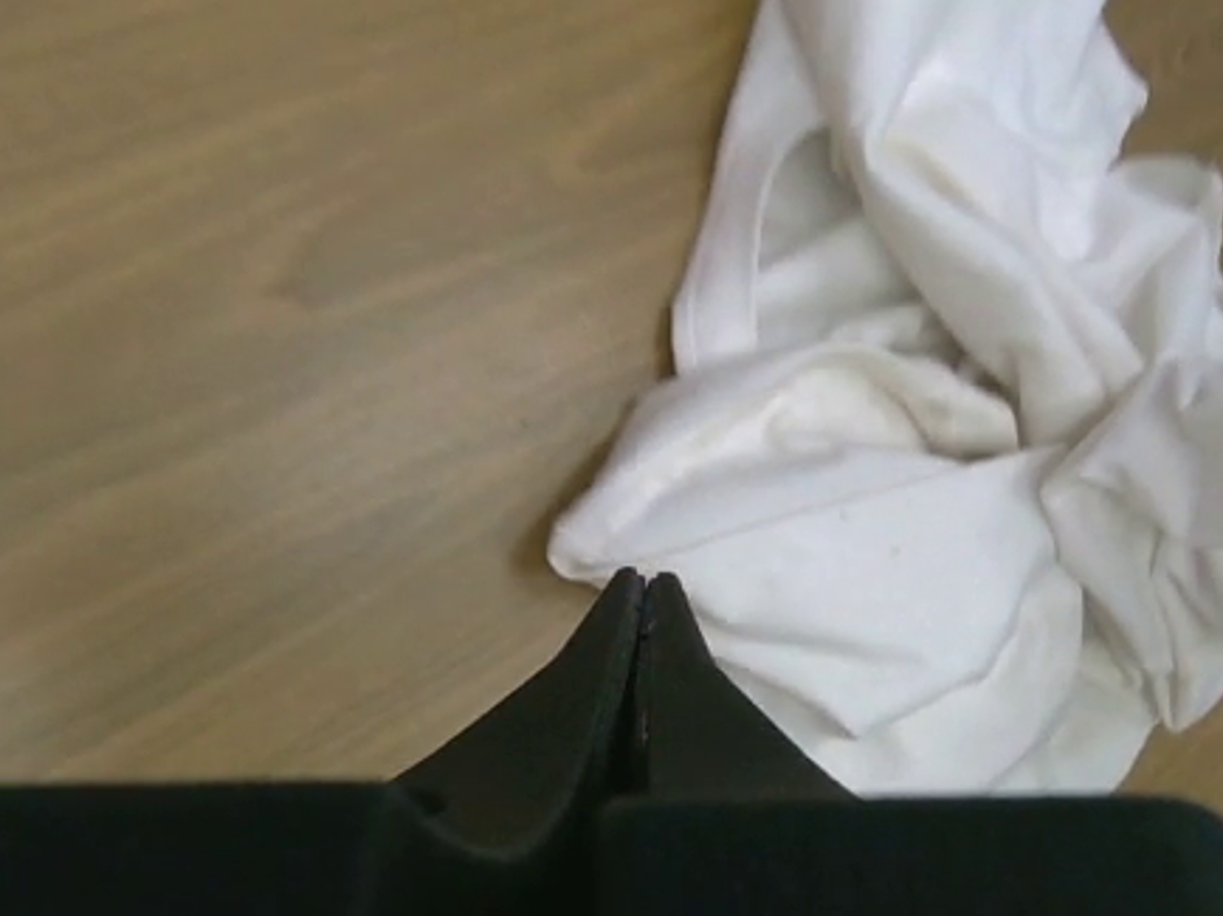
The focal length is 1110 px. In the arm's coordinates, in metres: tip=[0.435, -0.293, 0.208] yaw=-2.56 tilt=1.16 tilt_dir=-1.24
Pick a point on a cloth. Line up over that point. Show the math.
Cloth: at (984, 486)
Where the gripper would land: (344, 650)
Error right in the image ≈ 0.194 m
Error up in the image ≈ 0.056 m
Image right, in the arm's axes = (cos(yaw), sin(yaw)) = (cos(-2.56), sin(-2.56)) = (-0.836, -0.549)
Image up, in the arm's axes = (-sin(yaw), cos(yaw)) = (0.549, -0.836)
Move = error right * image right + error up * image up = 0.194 * (-0.836, -0.549) + 0.056 * (0.549, -0.836) = (-0.131, -0.153) m
Goal = tip + move = (0.435, -0.293) + (-0.131, -0.153) = (0.304, -0.446) m
Length of the move = sqrt((-0.131)^2 + (-0.153)^2) = 0.201 m
Lined up to begin with (within 0.02 m)? 0.201 >= 0.02, so no
